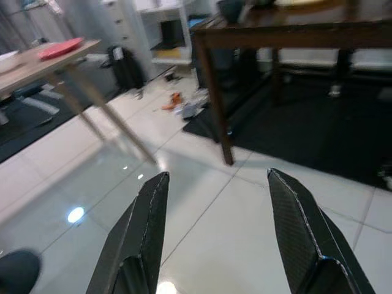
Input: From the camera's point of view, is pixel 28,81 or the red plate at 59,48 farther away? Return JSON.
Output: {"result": "red plate at 59,48"}
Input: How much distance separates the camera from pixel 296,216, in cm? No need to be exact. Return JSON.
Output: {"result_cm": 8}
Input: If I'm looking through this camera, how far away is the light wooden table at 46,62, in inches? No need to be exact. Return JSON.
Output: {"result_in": 37}
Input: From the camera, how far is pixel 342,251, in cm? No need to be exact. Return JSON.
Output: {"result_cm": 7}
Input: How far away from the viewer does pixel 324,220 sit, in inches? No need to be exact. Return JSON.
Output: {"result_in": 3}
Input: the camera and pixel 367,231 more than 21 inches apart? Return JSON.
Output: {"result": true}
